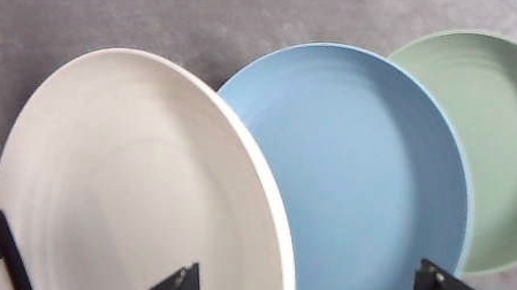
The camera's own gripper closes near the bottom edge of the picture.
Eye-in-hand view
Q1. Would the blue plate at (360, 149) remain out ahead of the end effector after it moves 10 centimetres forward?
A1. Yep.

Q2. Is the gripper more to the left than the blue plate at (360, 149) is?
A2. Yep.

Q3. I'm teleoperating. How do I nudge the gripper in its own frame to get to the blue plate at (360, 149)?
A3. Right: 1.3 inches, down: 1.2 inches, forward: 8.1 inches.

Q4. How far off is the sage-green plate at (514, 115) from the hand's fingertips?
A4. 13.4 inches.

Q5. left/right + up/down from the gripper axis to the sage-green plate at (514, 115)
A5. Right: 6.5 inches, down: 1.3 inches.

